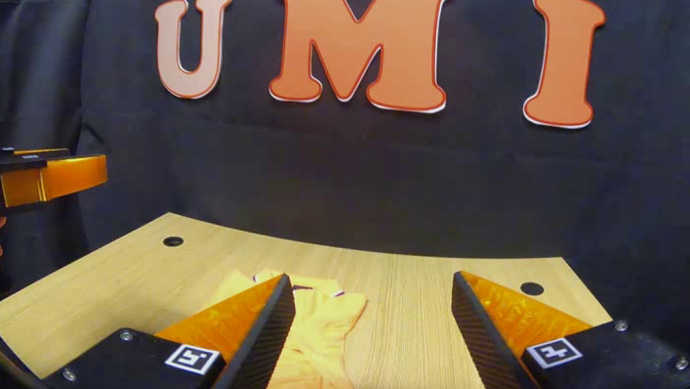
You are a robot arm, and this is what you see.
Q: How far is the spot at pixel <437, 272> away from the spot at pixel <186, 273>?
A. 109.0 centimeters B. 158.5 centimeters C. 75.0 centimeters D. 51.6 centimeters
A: D
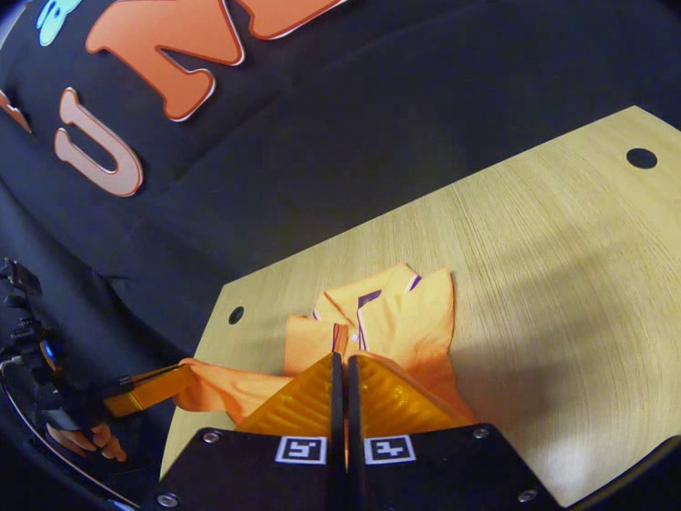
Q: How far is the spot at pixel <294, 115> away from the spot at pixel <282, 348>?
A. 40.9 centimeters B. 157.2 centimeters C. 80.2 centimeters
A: A
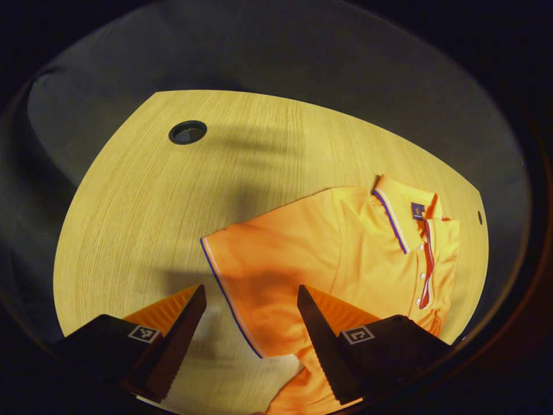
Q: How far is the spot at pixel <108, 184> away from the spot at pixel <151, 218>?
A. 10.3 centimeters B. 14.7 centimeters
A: A
